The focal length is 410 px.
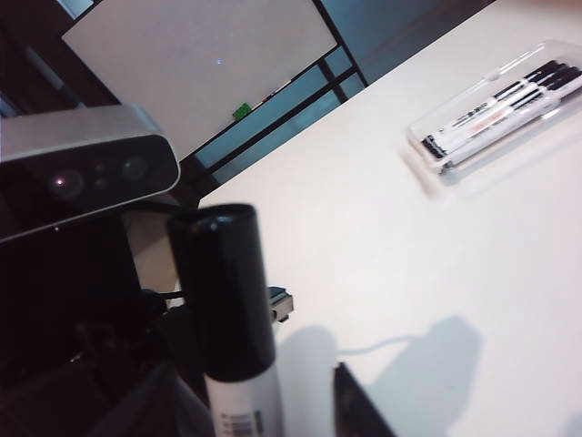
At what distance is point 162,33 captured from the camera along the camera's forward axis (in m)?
2.152

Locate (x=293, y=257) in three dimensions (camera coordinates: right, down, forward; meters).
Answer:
(-0.003, 0.045, 0.460)

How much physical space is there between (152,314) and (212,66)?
2307 mm

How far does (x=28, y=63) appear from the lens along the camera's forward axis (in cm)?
239.2

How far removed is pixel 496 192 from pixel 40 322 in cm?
33.0

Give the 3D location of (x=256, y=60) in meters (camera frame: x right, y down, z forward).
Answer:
(-0.216, -0.860, 2.280)

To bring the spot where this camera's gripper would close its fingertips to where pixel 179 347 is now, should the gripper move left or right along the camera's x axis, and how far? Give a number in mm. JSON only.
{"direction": "left", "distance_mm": 31}

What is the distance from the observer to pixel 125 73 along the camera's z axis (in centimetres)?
224.3

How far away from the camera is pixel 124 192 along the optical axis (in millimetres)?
123

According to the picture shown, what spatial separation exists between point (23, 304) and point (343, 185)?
41.6 cm

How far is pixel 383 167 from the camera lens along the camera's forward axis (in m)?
0.487

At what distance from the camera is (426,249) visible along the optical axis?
344mm

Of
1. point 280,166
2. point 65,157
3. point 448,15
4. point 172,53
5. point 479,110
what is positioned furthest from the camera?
point 448,15

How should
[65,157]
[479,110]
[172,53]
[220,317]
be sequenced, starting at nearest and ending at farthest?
[220,317] → [65,157] → [479,110] → [172,53]

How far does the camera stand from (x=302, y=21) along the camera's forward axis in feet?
7.208

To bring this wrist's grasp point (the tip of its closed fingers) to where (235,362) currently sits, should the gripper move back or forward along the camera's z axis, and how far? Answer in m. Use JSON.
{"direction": "back", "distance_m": 0.017}

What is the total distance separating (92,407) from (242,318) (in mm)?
78

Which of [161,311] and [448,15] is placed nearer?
[161,311]

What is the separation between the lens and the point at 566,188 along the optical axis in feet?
0.998

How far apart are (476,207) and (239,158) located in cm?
271.7

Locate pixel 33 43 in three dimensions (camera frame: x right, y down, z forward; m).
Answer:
(-1.486, -0.982, 2.336)

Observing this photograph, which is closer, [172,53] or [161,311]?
[161,311]

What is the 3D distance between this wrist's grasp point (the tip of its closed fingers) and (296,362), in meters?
0.257

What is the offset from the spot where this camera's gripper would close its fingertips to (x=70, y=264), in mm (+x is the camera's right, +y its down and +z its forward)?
(-64, -22, 38)

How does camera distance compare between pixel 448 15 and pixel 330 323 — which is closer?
pixel 330 323

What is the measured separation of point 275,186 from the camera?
2.112 feet

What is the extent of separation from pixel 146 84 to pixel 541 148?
7.508ft
